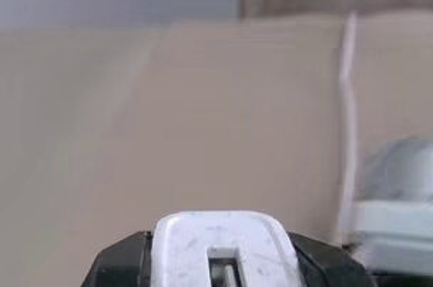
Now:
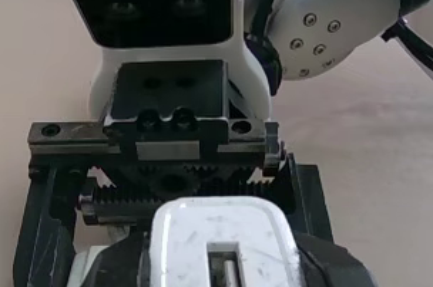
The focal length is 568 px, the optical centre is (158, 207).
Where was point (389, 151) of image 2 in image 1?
out of view
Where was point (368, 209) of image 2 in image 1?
out of view
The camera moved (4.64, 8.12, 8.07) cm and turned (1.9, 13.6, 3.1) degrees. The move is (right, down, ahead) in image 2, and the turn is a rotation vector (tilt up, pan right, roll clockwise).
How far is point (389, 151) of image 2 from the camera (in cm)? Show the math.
In image 1: out of view, so can't triangulate
Estimated depth: about 27.0 cm
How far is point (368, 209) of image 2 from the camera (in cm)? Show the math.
In image 1: out of view, so can't triangulate
Estimated depth: about 23.3 cm
